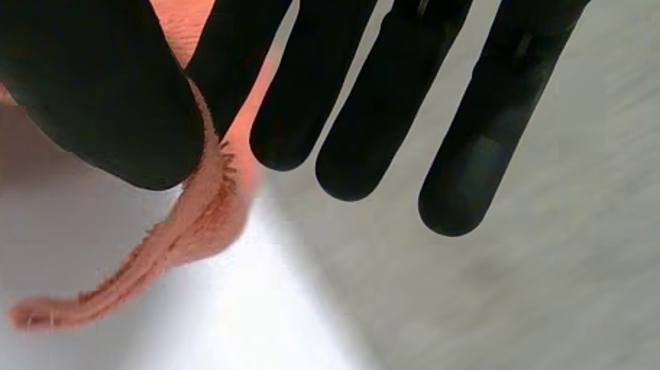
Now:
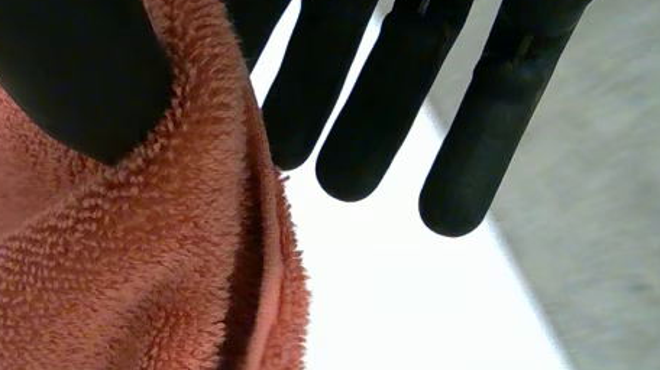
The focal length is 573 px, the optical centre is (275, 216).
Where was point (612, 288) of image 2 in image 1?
[431, 313]
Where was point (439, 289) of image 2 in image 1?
[254, 304]
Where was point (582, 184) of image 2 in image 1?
[392, 209]
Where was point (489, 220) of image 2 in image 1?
[307, 258]
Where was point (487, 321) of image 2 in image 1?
[309, 347]
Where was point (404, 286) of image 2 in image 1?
[212, 292]
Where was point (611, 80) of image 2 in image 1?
hidden
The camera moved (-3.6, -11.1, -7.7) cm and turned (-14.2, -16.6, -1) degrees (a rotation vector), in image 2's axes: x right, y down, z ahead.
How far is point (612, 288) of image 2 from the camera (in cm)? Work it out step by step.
Match in image 1: (431, 313)
Lens distortion: small
Corrected for the turn = (431, 313) rotated by (14.2, 16.6, 1) degrees = (627, 177)
Parallax in y = 177 − 288 = -111 px
Pixels from centre = 177 − 216 = -39 px
Depth = (focal length × move down − pixels from centre × move ahead) ÷ parallax = (573 × (-11.1) − (-39) × (-7.7)) ÷ (-111) = (-6360.3 − 300.3) ÷ (-111) = -6660.6 ÷ (-111) = 60.0 cm
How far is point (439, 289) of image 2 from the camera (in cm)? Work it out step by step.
Match in image 1: (254, 304)
Lens distortion: small
Corrected for the turn = (254, 304) rotated by (14.2, 16.6, 1) degrees = (423, 162)
Parallax in y = 162 − 289 = -127 px
Pixels from centre = 162 − 216 = -54 px
Depth = (focal length × move down − pixels from centre × move ahead) ÷ parallax = (573 × (-11.1) − (-54) × (-7.7)) ÷ (-127) = (-6360.3 − 415.8) ÷ (-127) = -6776.1 ÷ (-127) = 53.4 cm
